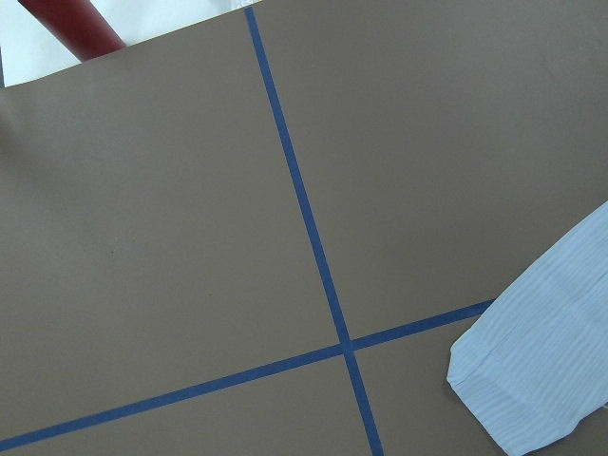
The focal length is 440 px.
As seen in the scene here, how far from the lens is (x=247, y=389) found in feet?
1.365

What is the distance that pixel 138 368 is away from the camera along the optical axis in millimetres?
434

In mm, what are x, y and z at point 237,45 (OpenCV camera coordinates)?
(-76, -212, 505)

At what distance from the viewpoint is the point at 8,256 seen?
48.1cm

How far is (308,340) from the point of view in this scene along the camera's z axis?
41.9cm

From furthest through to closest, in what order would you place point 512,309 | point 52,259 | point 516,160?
point 52,259 → point 516,160 → point 512,309

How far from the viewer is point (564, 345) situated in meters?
0.388

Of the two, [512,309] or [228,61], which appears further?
[228,61]

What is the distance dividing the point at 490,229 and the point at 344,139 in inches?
6.70

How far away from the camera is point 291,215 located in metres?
0.450

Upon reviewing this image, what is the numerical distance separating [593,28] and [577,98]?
0.084 meters

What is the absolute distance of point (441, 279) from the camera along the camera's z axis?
16.37 inches

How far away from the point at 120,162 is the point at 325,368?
0.312 metres

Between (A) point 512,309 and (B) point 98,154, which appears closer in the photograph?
(A) point 512,309

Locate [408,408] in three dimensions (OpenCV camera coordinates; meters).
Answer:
(0.093, 0.158, 0.394)

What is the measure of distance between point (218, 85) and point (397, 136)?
208mm

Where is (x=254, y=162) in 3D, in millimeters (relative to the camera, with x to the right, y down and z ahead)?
(-53, -72, 469)

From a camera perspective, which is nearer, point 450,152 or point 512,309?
point 512,309

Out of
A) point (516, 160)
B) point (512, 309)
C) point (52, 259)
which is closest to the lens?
point (512, 309)

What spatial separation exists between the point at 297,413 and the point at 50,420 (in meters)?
0.246

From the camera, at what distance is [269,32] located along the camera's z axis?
0.503 meters

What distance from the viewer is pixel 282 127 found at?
0.474 meters

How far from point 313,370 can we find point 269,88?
0.299 meters
